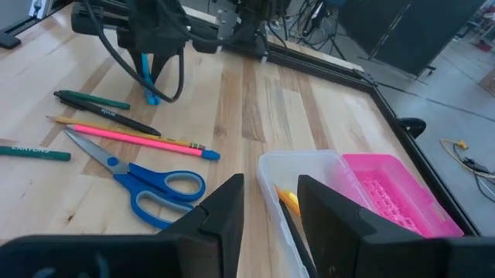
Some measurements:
Leave the rightmost of the two items and take the other. Which one gets taken, the pink pen located at 209,154 or the yellow pencil located at 60,120?
the yellow pencil
Of the gripper's left or right sides in the wrist camera view, which one has the yellow pencil located at 60,120?
left
Sweeping your gaze from the left side of the picture, which of the green pen located at 40,154 or the pink pen located at 209,154 would you notice earlier?
the green pen
The green pen located at 40,154 never gets reached by a sideways scan starting at the image centre if the scan goes which way, right or left?
right
